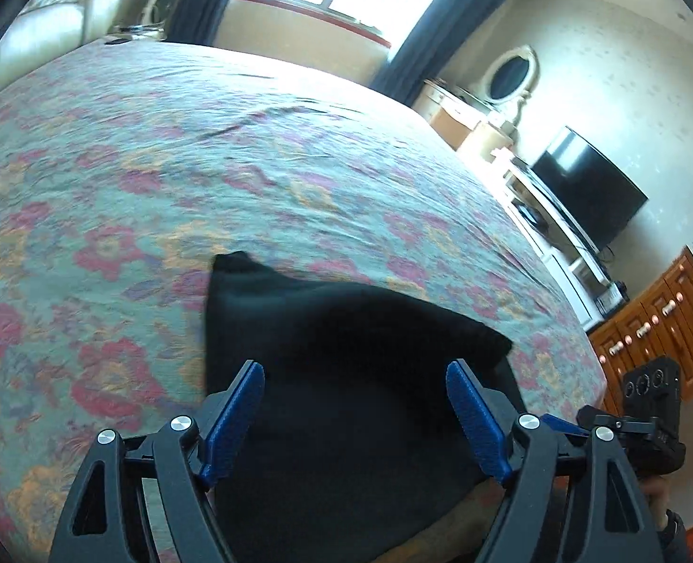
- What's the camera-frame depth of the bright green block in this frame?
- No bright green block in view, so I can't say.
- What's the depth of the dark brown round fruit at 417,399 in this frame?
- I can't find the dark brown round fruit in this picture.
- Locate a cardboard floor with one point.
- I don't see a cardboard floor.
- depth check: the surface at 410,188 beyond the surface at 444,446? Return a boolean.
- True
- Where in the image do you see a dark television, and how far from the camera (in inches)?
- 590,193, 50.3 inches
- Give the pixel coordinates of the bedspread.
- 212,161
